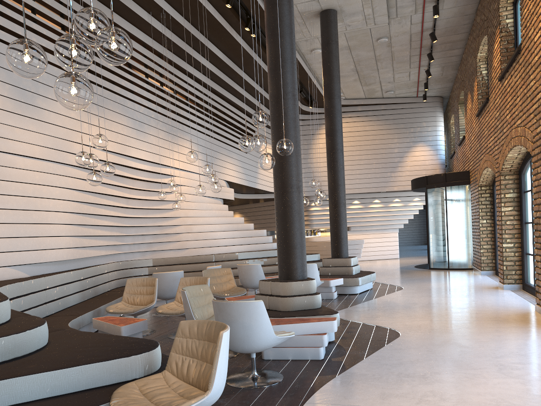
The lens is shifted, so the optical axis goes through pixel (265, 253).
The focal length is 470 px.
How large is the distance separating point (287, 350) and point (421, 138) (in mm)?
14976

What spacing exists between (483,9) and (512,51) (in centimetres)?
217

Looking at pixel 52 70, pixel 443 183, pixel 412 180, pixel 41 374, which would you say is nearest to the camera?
pixel 41 374

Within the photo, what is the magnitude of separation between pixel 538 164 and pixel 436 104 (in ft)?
40.6

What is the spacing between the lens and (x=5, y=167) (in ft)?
19.3

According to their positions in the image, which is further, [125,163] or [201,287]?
[125,163]

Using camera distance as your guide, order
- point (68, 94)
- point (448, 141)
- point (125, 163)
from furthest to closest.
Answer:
point (448, 141) → point (125, 163) → point (68, 94)

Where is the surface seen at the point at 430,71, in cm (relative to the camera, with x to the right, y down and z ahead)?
(522, -572, 1467)

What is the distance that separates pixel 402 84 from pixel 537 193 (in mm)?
10753

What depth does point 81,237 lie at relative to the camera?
24.7 feet

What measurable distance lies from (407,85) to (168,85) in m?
9.27

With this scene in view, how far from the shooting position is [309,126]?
17836 mm

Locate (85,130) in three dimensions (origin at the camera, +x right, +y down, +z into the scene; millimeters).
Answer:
(-2858, -1947, 7404)

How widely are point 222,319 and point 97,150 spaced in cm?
497

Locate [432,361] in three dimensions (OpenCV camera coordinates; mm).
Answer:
(1601, 1037, 4457)

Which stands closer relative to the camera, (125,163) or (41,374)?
(41,374)

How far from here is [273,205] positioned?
787 inches

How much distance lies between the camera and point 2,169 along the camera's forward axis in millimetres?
5846

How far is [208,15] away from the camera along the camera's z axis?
30.7 feet

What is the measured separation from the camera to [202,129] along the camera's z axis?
461 inches

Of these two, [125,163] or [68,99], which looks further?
[125,163]

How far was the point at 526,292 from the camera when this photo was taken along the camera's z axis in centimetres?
848

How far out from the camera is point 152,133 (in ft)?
30.7
